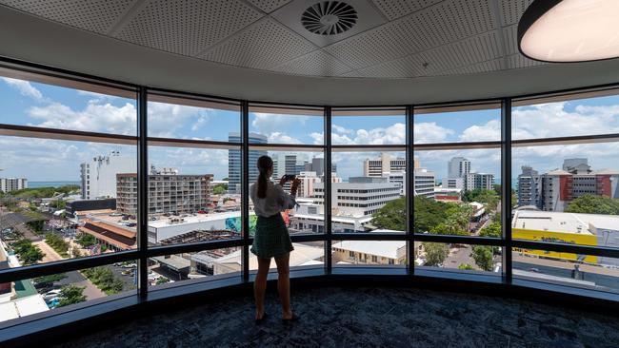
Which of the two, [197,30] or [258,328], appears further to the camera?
[258,328]

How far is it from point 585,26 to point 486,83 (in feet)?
6.36

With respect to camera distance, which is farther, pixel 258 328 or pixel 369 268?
pixel 369 268

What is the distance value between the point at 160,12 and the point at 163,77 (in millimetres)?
1245

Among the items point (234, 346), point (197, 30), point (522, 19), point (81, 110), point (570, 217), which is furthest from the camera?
point (570, 217)

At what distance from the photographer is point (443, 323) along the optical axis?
9.11 ft

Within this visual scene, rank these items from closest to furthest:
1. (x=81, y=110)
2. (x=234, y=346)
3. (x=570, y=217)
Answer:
(x=234, y=346) < (x=81, y=110) < (x=570, y=217)

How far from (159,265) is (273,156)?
197 centimetres

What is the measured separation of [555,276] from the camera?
3.45 m

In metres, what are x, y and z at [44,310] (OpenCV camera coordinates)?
(-2.66, 1.37, 2.73)

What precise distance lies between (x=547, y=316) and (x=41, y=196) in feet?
17.7

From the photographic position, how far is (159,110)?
3320 millimetres

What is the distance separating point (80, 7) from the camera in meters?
1.68

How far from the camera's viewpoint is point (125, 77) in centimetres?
288

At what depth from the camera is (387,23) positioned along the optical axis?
1.91m

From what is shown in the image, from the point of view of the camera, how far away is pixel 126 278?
10.3ft

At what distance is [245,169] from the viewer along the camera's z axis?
12.3 ft

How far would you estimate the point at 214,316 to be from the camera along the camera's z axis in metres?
2.94

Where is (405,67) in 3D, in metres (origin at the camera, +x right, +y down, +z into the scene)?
(0.92, -1.03, 2.63)

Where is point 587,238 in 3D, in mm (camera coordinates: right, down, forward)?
(3343, 774, 3281)

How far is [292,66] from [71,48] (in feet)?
5.98

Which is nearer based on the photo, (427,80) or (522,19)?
(522,19)

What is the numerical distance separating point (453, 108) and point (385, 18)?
2534mm
